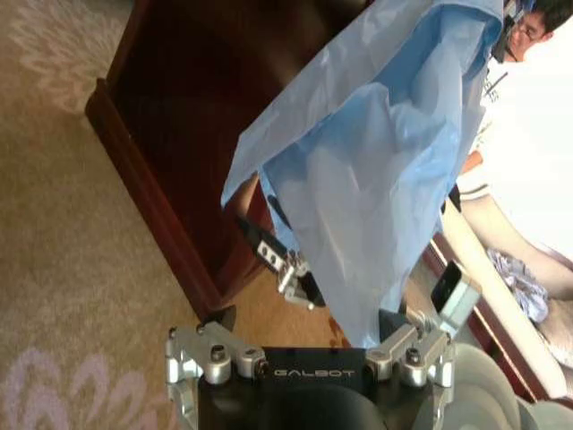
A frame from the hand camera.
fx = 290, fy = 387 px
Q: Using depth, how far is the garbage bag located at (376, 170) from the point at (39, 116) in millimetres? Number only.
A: 644
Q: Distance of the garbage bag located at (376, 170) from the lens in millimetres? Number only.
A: 260
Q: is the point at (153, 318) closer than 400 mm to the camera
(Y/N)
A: N.
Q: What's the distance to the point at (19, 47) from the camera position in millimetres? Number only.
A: 601
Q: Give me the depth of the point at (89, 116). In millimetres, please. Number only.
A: 634
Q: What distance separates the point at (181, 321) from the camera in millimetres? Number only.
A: 566
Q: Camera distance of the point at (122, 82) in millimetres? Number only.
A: 615
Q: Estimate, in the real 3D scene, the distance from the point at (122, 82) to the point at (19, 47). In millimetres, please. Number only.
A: 209
